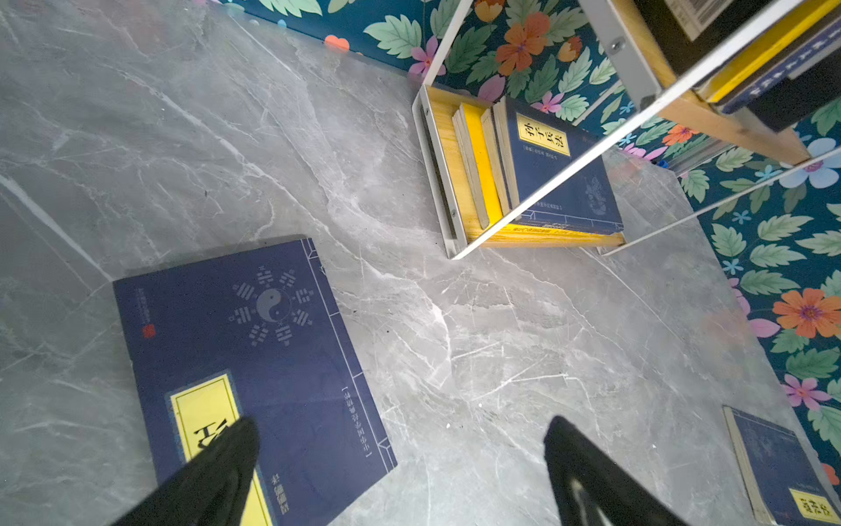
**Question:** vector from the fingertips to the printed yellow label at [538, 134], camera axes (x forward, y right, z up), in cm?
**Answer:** [24.1, 15.6, 19.2]

